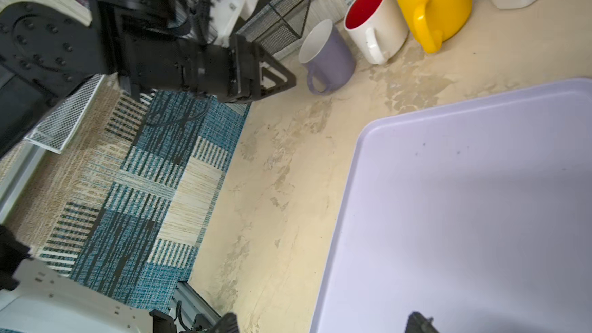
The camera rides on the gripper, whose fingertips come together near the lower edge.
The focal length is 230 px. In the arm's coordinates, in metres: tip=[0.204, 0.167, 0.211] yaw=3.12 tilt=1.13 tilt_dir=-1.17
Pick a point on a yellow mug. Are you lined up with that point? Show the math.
Yellow mug: pixel (435, 16)
Going straight down, the gripper lands at: (450, 329)
Offset right in the image ≈ 0.085 m (as if seen from straight overhead; perspective puts the point's pixel left of the landing spot)
Offset up in the image ≈ 0.338 m
Image right, in the arm's axes = (cos(yaw), sin(yaw)) = (cos(3.12), sin(3.12)) = (-1.000, 0.022)
Image up, in the arm's axes = (-sin(yaw), cos(yaw)) = (-0.022, -1.000)
Move = offset right × image right + offset up × image up = 0.085 × (-1.000, 0.022) + 0.338 × (-0.022, -1.000) = (-0.092, -0.336) m
Target = tip + move = (0.204, 0.167) + (-0.092, -0.336) = (0.112, -0.169) m
Distance to move = √((-0.092)² + (-0.336)²) = 0.348 m
Lined up (within 0.02 m)? 0.348 ≥ 0.02, so no
